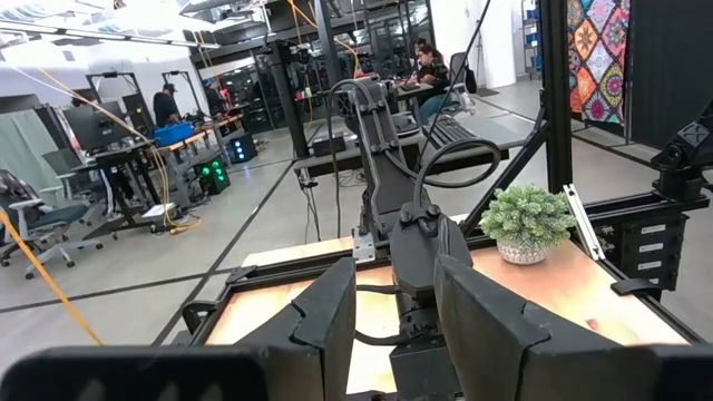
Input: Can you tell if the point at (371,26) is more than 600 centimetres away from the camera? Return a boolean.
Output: false
